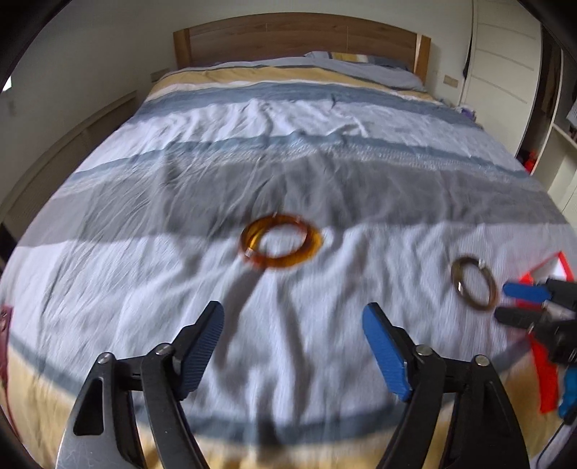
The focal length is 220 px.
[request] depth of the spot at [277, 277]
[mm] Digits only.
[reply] 196
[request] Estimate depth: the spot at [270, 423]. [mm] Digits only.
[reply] 120
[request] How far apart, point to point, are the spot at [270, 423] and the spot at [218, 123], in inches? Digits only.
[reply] 22.6
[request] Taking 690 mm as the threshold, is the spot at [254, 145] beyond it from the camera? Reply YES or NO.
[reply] NO
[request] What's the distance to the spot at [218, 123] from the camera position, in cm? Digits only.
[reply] 46.5
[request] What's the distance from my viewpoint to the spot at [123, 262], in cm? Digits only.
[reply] 19.8
